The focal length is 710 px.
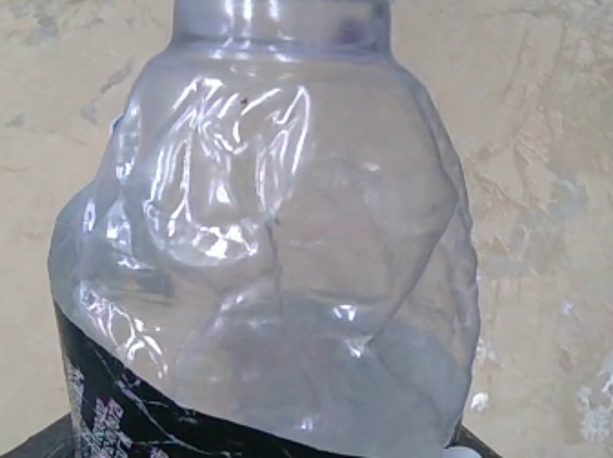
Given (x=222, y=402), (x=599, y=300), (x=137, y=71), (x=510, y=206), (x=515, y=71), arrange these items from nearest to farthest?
1. (x=222, y=402)
2. (x=599, y=300)
3. (x=510, y=206)
4. (x=515, y=71)
5. (x=137, y=71)

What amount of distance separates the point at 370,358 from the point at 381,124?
0.026m

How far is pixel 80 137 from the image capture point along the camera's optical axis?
57.2 centimetres

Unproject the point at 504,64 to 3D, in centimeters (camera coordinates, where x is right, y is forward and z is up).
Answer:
(13.5, 49.7, 11.1)

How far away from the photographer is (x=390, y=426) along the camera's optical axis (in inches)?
3.11

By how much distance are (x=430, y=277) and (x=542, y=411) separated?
0.301 meters

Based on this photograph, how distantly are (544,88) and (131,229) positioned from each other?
44.4 cm

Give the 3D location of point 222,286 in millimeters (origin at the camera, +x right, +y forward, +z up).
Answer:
(-9, 74, -6)

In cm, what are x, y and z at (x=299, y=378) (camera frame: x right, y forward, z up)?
(-0.1, 7.5, -1.6)

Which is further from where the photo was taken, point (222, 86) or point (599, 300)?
point (599, 300)

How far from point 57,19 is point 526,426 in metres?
0.562

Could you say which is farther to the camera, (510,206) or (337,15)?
(510,206)

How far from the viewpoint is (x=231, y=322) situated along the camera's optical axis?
74 mm

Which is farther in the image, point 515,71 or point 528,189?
point 515,71

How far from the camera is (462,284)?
8.5 cm

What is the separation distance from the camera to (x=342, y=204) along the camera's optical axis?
0.077 meters

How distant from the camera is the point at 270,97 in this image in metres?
0.076

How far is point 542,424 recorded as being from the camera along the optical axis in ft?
1.135

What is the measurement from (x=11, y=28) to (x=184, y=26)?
2.264 feet

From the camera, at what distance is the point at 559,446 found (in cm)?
33.8

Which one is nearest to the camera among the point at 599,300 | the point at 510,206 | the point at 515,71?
the point at 599,300

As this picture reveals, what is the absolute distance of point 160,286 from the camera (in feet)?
0.246
